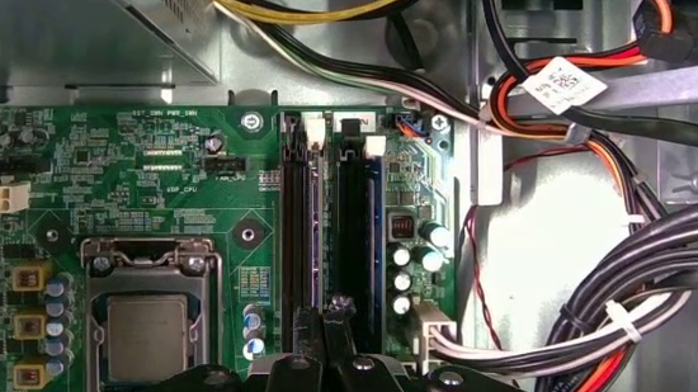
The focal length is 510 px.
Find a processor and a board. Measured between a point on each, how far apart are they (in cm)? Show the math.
Processor: pixel (145, 336), depth ≈ 18.8 cm
Board: pixel (140, 163), depth ≈ 19.4 cm
Difference in the image plane ≈ 6.5 cm
Depth difference = 19.4 - 18.8 = 0.6 cm
Straight-line distance = √(difference in the image plane² + depth difference²) = √(6.5² + 0.6²) = 6.5 cm
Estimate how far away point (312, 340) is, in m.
0.120
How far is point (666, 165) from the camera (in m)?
0.155
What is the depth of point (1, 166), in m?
0.190
